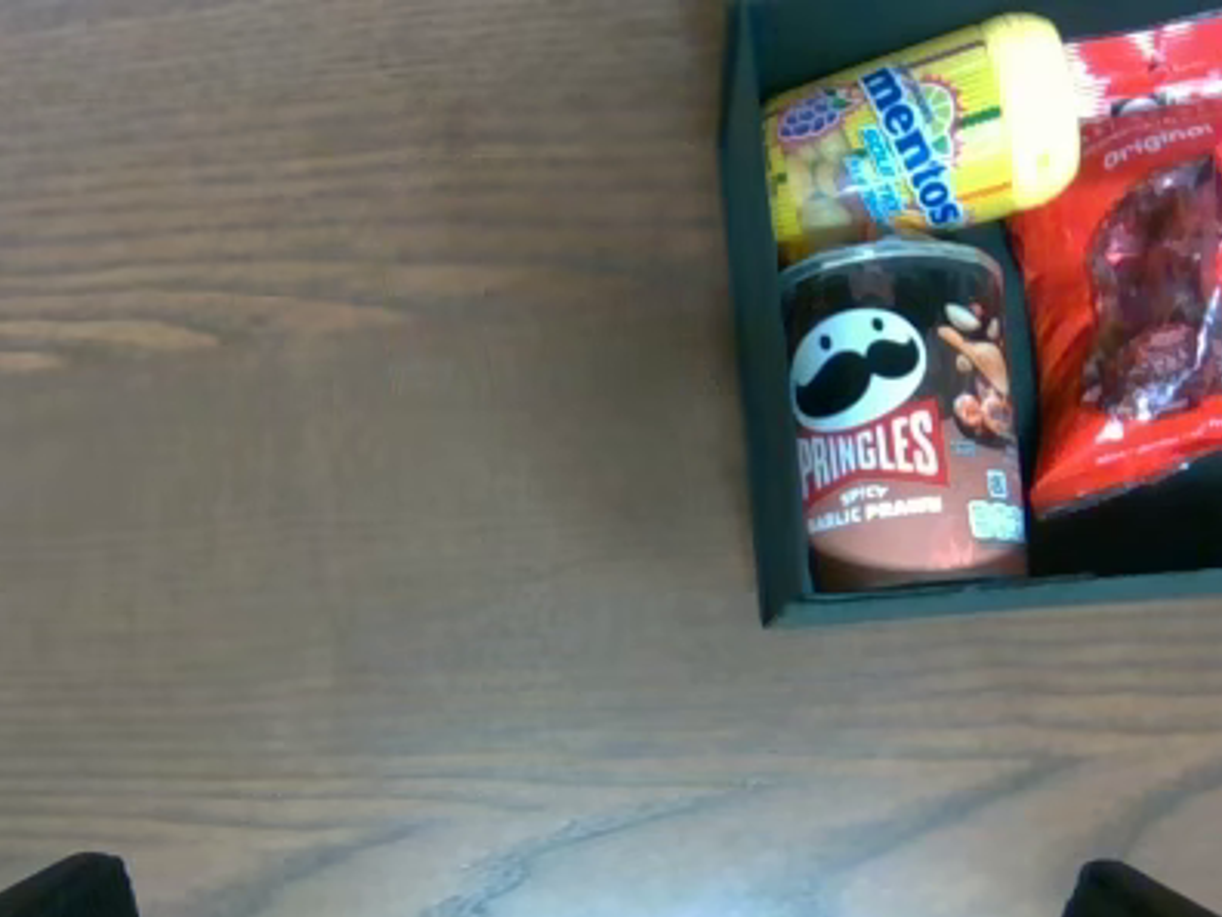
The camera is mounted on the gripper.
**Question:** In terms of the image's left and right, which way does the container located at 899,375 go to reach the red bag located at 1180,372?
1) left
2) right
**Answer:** 2) right

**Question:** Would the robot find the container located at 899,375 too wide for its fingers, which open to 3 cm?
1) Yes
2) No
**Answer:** 1) Yes

